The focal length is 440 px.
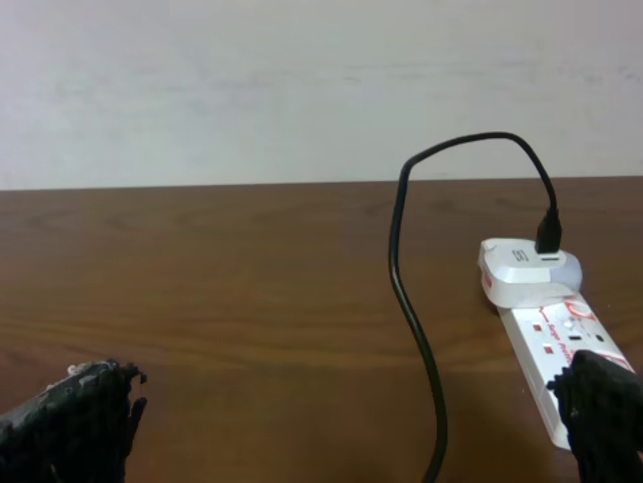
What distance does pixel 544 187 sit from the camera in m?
0.567

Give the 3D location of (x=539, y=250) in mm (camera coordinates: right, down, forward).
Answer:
(172, 7, 335)

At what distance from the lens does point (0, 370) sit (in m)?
0.354

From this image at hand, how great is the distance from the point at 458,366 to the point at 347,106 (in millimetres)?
380

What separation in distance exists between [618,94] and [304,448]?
56.7 cm

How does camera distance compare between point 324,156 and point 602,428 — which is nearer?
point 602,428

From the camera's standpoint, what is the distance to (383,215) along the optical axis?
527mm

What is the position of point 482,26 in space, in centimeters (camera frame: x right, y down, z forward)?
(19.4, -25.8, 51.1)

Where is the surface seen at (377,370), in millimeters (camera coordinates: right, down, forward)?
(41, 95, 319)

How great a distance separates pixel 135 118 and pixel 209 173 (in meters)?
0.122

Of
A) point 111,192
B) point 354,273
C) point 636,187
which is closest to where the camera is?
point 354,273

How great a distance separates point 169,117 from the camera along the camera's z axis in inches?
23.74

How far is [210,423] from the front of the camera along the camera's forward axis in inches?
11.54

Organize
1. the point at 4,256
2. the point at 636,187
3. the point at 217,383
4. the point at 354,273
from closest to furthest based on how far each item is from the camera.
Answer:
1. the point at 217,383
2. the point at 354,273
3. the point at 4,256
4. the point at 636,187

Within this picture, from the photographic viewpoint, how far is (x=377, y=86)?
1.829 feet

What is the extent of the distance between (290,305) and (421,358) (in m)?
0.127

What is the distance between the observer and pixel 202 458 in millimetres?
271

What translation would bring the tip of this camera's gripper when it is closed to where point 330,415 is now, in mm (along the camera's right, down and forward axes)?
(3, 81, 195)

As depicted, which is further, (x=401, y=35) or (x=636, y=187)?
(x=636, y=187)

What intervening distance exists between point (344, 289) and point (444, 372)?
0.417 ft

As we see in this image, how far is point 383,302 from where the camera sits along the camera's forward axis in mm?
385

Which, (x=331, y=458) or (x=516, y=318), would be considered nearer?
(x=331, y=458)

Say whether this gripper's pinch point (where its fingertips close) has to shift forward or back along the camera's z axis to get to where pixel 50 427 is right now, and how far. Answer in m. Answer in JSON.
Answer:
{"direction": "back", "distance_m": 0.022}

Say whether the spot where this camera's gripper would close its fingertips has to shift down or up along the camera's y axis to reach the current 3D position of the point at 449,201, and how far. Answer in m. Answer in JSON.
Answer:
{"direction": "up", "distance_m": 0.085}

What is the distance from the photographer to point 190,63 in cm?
56.4

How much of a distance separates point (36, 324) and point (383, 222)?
36.5 centimetres

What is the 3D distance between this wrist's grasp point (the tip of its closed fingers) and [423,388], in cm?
22.8
